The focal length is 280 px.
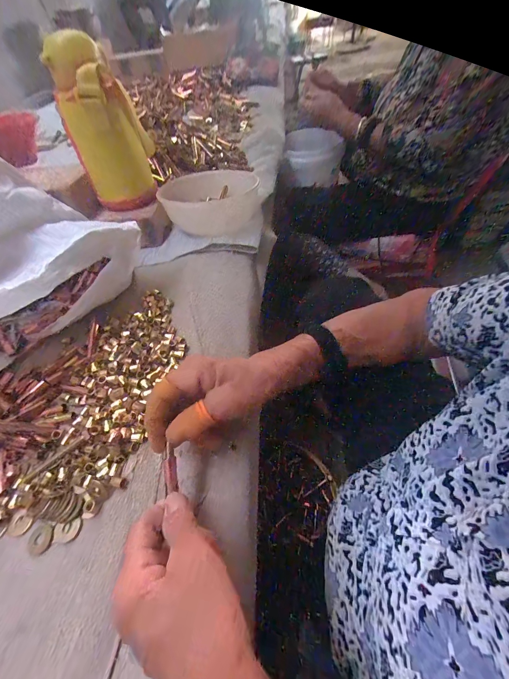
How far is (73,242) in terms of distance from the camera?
0.289 m

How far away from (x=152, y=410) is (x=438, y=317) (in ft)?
0.900

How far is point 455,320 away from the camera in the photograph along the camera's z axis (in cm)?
25.6

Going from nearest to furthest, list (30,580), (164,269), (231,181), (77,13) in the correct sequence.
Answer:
(30,580) < (164,269) < (231,181) < (77,13)

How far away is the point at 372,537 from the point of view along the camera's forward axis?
0.255 metres

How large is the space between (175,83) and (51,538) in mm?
1070

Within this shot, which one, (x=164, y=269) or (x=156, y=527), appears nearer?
(x=156, y=527)

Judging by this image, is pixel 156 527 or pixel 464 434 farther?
pixel 464 434

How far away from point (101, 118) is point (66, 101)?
3.7 centimetres

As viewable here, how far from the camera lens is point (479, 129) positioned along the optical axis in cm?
34.0

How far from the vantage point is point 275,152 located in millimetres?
736

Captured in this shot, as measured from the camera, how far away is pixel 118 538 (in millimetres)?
224

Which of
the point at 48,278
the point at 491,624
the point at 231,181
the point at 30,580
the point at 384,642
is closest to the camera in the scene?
the point at 491,624

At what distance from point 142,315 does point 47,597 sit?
10.60 inches

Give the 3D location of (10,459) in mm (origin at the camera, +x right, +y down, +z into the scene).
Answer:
(-235, 116, 268)

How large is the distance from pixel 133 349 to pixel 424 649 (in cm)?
33.6

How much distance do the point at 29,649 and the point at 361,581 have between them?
0.840ft

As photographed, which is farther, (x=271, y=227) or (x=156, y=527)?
(x=271, y=227)

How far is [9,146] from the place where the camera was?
1.423 feet

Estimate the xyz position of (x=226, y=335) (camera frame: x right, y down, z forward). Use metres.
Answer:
(-0.035, -0.005, 0.343)

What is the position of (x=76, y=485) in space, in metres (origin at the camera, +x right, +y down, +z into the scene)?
(-0.161, 0.132, 0.253)

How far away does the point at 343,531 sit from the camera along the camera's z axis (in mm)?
280

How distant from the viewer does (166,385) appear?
0.214 meters
